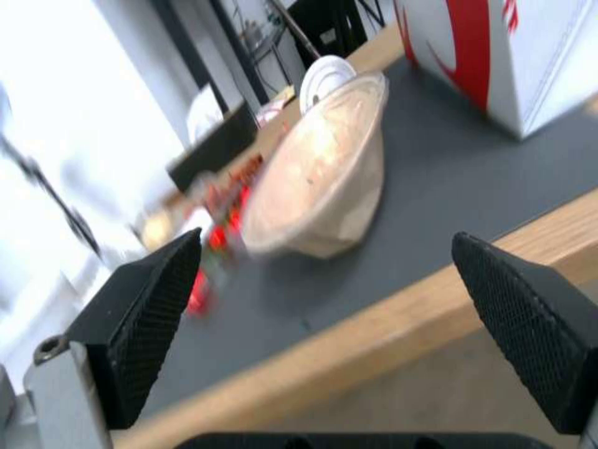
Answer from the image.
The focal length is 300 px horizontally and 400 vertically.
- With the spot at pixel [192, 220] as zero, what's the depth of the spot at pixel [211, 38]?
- 58.0 centimetres
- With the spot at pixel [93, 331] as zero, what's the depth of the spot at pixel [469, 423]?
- 79.6 centimetres
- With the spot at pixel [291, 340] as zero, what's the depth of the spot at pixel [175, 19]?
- 60.6 centimetres
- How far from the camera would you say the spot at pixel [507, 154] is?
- 23.9 centimetres
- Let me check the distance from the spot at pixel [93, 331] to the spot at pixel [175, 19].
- 96.4 centimetres
